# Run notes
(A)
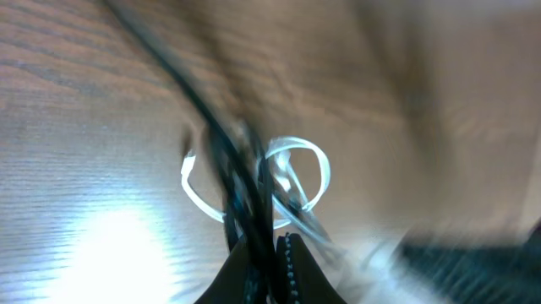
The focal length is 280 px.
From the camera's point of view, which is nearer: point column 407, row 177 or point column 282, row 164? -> point column 282, row 164
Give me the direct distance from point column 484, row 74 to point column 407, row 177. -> 26.3 centimetres
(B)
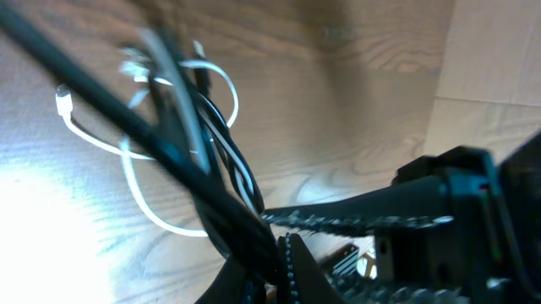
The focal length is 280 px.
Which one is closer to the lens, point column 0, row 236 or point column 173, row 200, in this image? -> point column 0, row 236
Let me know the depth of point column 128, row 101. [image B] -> 23.9 centimetres
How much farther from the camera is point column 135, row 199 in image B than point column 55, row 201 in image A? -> 5.1 centimetres
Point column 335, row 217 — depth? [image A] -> 36.8 centimetres
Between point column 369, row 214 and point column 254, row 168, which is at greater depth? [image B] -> point column 254, row 168
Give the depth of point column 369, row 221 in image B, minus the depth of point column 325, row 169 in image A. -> -23.2 centimetres
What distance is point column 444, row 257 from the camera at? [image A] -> 13.5 centimetres
